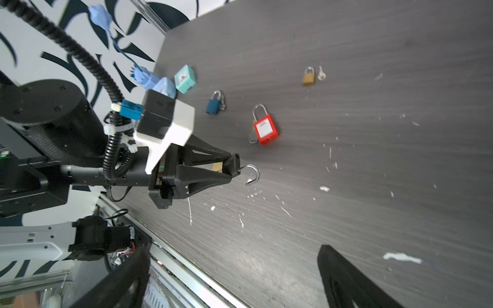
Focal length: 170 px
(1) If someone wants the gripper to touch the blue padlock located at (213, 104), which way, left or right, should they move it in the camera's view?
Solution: left
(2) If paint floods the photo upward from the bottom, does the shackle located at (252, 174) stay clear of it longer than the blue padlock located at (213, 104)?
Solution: no
